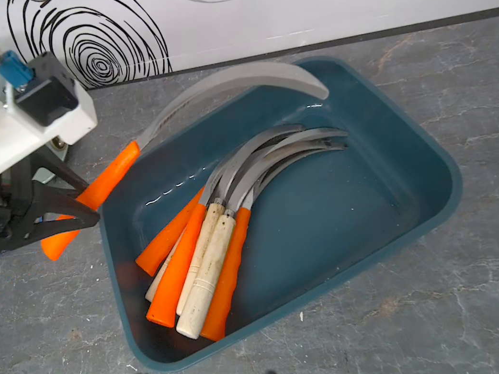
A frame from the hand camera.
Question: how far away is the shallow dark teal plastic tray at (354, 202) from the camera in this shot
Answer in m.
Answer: 0.375 m.

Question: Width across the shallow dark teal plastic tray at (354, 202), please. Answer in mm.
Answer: Close to 349 mm.

